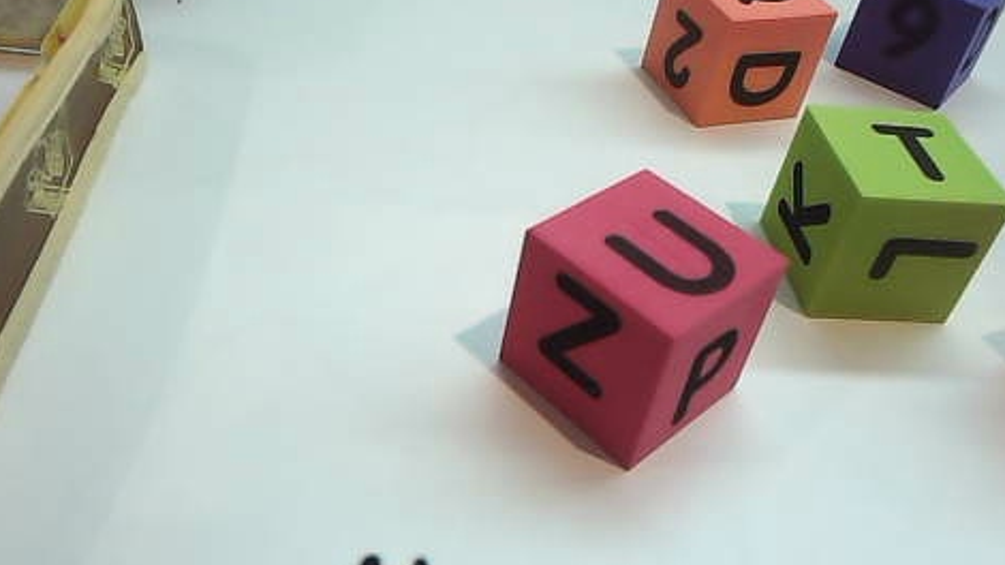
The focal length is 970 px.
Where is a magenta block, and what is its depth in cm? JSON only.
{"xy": [642, 300], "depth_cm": 23.5}
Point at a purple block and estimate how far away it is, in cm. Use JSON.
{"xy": [931, 3], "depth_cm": 42.1}
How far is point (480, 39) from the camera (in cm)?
43.4
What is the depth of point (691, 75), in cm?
39.9
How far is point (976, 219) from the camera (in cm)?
29.4
